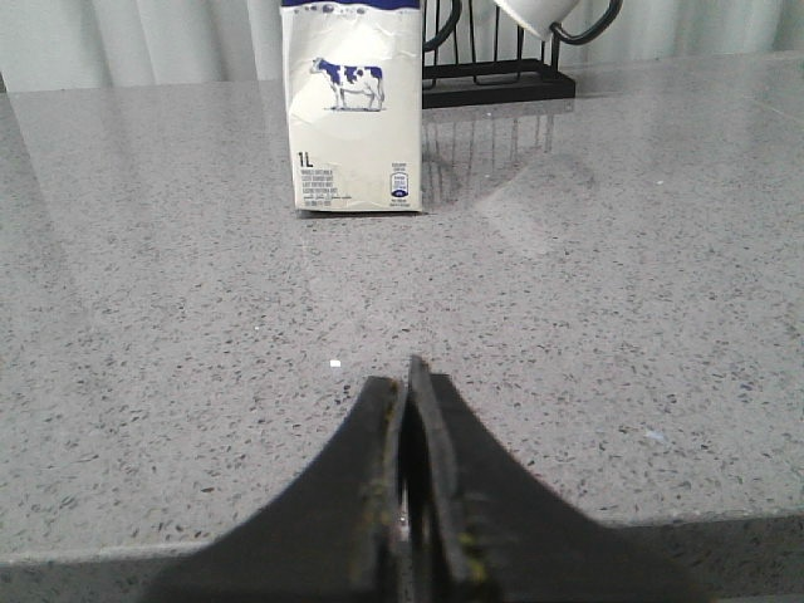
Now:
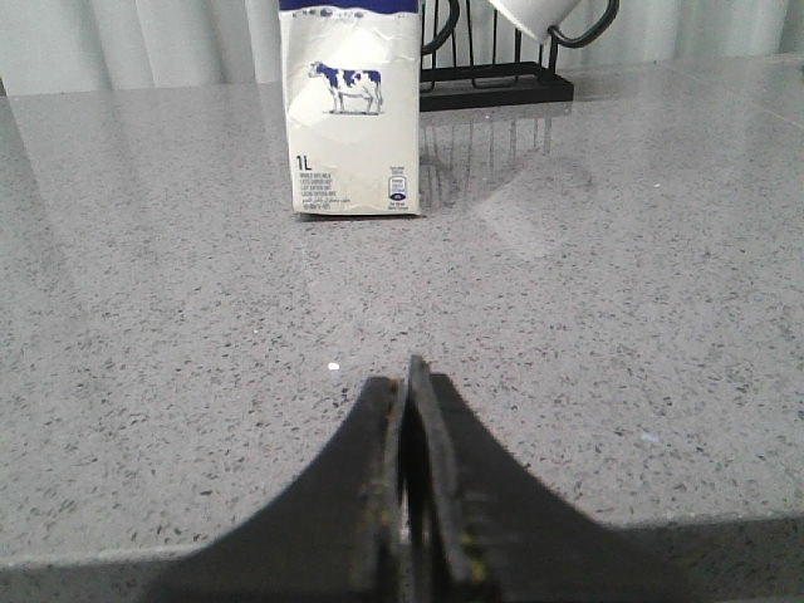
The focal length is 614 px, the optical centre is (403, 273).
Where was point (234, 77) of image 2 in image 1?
[235, 74]
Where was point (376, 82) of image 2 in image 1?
[378, 78]
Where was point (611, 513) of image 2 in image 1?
[615, 510]
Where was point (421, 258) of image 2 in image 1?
[423, 255]
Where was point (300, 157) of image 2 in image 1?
[302, 154]
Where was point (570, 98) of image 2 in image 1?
[572, 95]
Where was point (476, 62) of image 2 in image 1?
[478, 59]
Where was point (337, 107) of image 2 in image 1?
[338, 103]
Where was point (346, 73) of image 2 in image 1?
[347, 69]
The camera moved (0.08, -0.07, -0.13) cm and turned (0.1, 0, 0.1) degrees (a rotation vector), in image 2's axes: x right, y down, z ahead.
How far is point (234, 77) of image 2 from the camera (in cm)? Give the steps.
Match in image 1: (235, 74)
Lens distortion: small
Corrected for the turn = (235, 74) rotated by (-0.1, 0, -0.1) degrees = (235, 75)
Shift in y = 75 − 77 = -2 px, too small to triangulate
Depth ≈ 73.7 cm
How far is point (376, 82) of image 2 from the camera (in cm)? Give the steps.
Match in image 1: (378, 78)
Lens distortion: small
Corrected for the turn = (378, 78) rotated by (-0.1, 0, -0.1) degrees = (378, 79)
Shift in y = 79 − 82 = -3 px, too small to triangulate
Depth ≈ 32.1 cm
